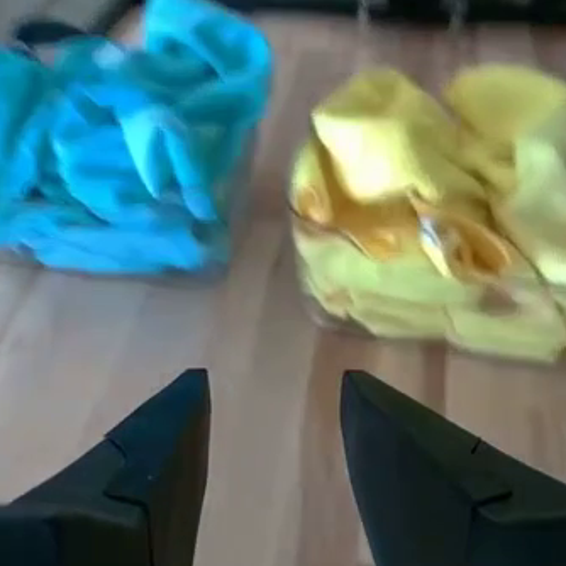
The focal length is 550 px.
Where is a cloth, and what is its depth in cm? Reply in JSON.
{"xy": [507, 229], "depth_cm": 30.0}
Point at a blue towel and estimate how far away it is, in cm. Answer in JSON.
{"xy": [75, 151], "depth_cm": 34.4}
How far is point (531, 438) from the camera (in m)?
0.330
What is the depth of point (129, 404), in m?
0.364
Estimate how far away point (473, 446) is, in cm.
7.3
